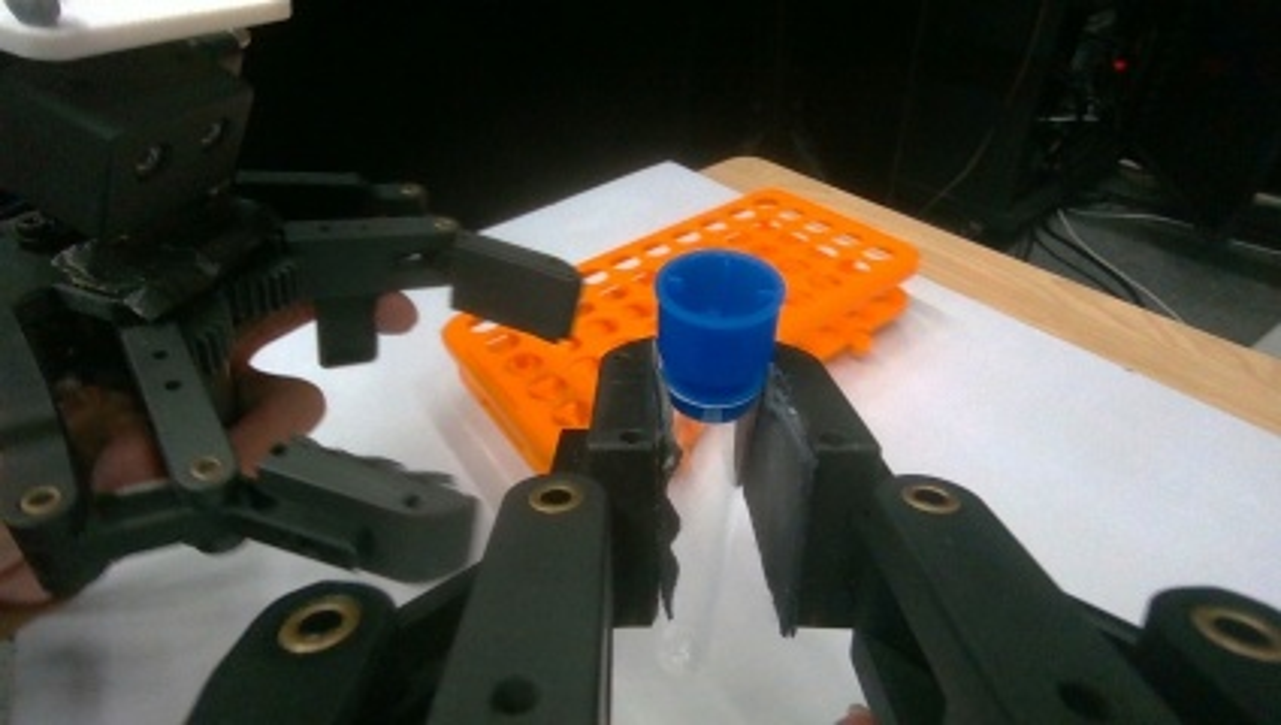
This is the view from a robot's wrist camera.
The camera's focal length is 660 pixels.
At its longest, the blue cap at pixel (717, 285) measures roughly 21 mm.
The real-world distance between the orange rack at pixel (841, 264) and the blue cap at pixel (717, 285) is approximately 307 mm.
